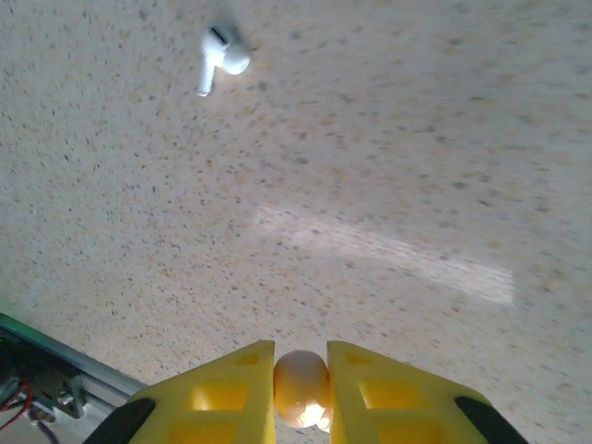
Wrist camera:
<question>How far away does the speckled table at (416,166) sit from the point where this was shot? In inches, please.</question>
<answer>Close to 6.1 inches.</answer>
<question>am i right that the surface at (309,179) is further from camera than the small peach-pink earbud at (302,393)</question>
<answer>yes</answer>
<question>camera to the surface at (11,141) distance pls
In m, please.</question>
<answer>Its depth is about 0.255 metres.</answer>
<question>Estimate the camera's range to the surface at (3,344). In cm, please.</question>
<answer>That's 37.2 centimetres.</answer>
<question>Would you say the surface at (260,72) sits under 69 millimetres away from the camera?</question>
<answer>no</answer>
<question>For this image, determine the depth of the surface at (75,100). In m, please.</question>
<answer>I'd say 0.216 metres.</answer>
